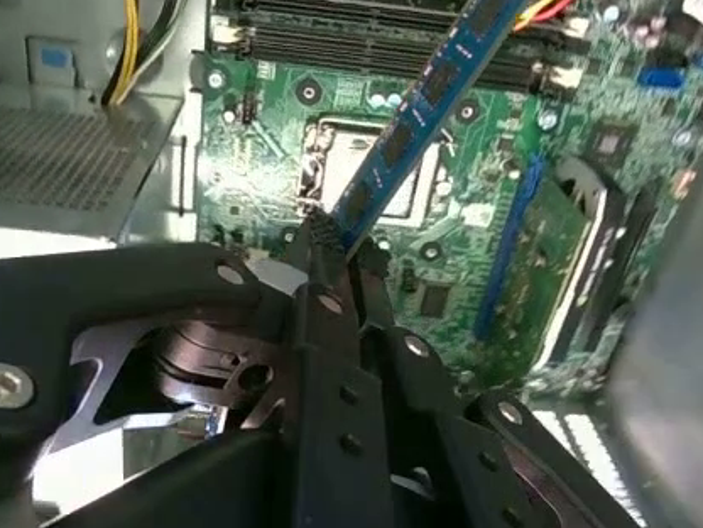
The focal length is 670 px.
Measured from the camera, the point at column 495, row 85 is 12.5 in away.
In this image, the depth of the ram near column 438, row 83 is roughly 6.2 in.
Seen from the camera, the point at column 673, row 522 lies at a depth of 13.2 in.
